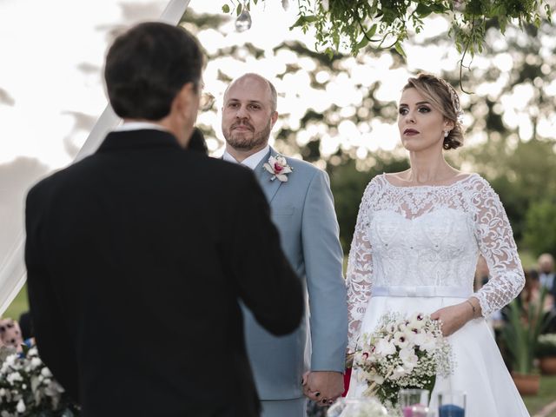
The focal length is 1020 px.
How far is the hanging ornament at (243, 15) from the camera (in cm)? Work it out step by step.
Edges: (244, 2), (248, 29)
True size ≈ 12.5 cm
Size in the image = √((248 − 244)² + (29 − 2)²) = 27 px
Distance from the camera = focal length × true size ÷ size in the image = 1020 × 12.5 ÷ 27 = 472.2 cm
